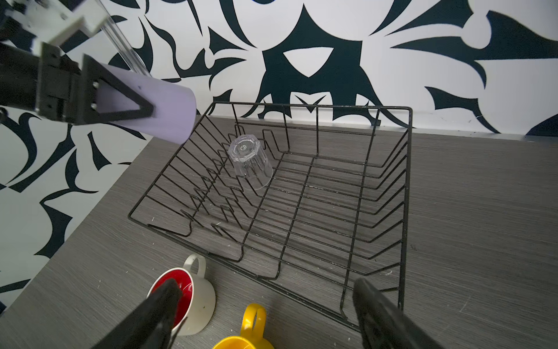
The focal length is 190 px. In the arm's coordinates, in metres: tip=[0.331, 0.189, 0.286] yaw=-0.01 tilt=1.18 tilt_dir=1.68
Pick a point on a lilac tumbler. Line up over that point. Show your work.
Lilac tumbler: at (168, 114)
Spot straight below the gripper: (314, 328)
Gap right in the picture ≈ -0.151 m
Gap up in the picture ≈ 0.229 m
Picture right, in the arm's axes = (cos(yaw), sin(yaw)) = (cos(-0.01), sin(-0.01)) = (1.000, -0.010)
Picture up, in the arm's axes = (-sin(yaw), cos(yaw)) = (0.010, 1.000)
Move = gap right × picture right + gap up × picture up = -0.151 × (1.000, -0.010) + 0.229 × (0.010, 1.000) = (-0.149, 0.231) m
Goal = tip + move = (0.331, 0.189) + (-0.149, 0.231) = (0.182, 0.420) m
Distance to move = √((-0.149)² + 0.231²) = 0.275 m
Lined up before the move (within 0.02 m)? 0.275 ≥ 0.02, so no
